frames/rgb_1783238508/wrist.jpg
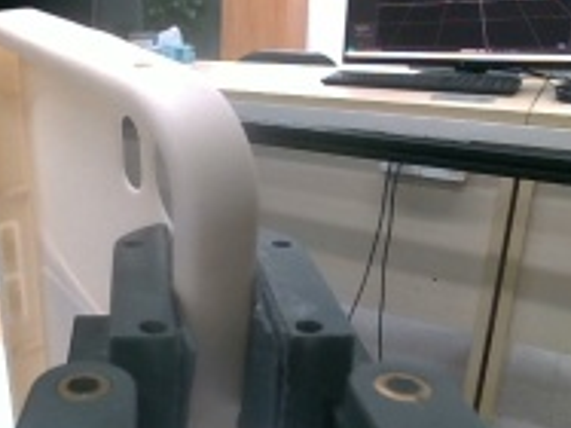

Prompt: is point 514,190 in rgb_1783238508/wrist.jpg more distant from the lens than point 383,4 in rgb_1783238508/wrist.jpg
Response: no

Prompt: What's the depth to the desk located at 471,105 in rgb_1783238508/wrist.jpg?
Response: roughly 4.8 feet

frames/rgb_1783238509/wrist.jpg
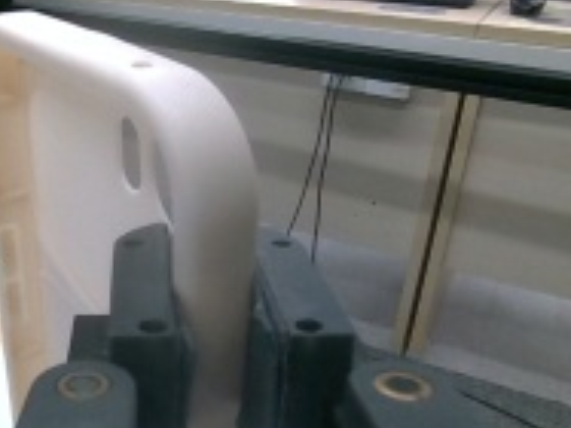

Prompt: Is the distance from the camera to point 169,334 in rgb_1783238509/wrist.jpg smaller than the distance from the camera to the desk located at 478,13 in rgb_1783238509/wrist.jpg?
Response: yes

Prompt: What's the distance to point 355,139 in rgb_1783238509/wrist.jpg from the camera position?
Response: roughly 4.7 feet

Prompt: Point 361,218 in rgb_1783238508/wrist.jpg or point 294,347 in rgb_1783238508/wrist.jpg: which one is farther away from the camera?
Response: point 361,218 in rgb_1783238508/wrist.jpg

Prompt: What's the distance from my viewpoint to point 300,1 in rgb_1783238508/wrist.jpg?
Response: roughly 15.2 feet

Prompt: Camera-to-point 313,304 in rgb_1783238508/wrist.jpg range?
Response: roughly 0.3 feet

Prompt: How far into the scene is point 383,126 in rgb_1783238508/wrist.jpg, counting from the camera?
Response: roughly 4.0 feet

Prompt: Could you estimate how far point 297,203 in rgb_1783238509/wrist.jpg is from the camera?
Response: roughly 5.0 feet

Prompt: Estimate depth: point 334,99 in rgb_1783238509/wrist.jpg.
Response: roughly 4.6 feet

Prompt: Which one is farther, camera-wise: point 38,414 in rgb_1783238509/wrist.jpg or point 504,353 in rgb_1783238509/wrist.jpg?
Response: point 504,353 in rgb_1783238509/wrist.jpg

